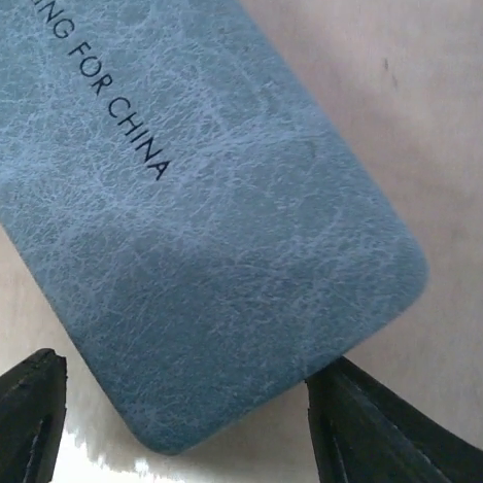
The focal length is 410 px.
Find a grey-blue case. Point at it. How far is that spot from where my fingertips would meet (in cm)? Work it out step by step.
Where the fingertips would meet: at (186, 374), depth ≈ 9.6 cm
Grey-blue case: at (209, 243), depth ≈ 7.5 cm
Forward = object depth − fingertip depth = 7.5 − 9.6 = -2.1 cm
Right of the fingertips ≈ 0.4 cm
Down from the fingertips ≈ -3.1 cm
Total distance = √(forward² + right² + down²) = √((-2.1)² + 0.4² + (-3.1)²) = 3.8 cm
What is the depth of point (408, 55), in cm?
10.8
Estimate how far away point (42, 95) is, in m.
0.080
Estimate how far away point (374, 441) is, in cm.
6.7
